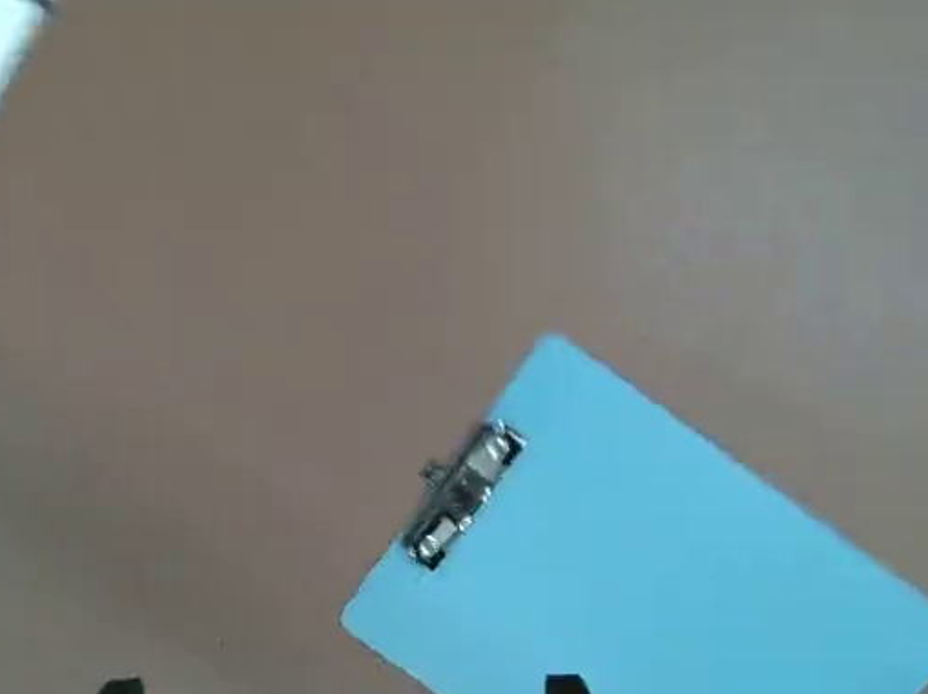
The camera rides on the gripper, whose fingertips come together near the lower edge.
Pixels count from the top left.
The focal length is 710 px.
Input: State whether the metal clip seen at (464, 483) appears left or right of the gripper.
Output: Right
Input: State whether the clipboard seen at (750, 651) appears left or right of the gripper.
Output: Right
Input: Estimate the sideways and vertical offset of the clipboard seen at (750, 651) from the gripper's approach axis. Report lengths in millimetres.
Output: 218 millimetres right / 100 millimetres down
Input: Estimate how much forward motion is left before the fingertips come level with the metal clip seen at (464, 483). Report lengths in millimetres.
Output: 258 millimetres
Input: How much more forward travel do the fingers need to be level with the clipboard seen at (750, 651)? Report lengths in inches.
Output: 9.7 inches
